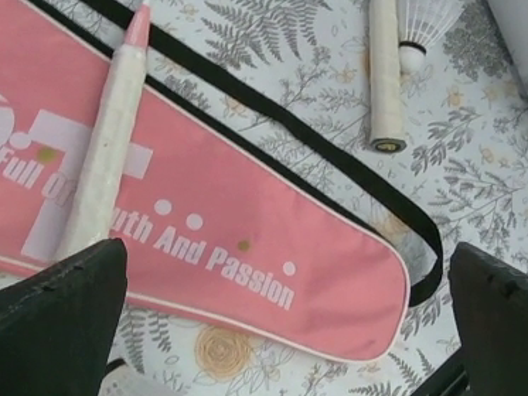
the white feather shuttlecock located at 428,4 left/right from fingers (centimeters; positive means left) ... -12.3
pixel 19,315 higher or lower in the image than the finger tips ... lower
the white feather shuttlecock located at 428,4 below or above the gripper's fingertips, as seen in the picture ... above
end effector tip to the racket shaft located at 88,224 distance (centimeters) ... 23.1
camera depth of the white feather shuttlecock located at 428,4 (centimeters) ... 49.4
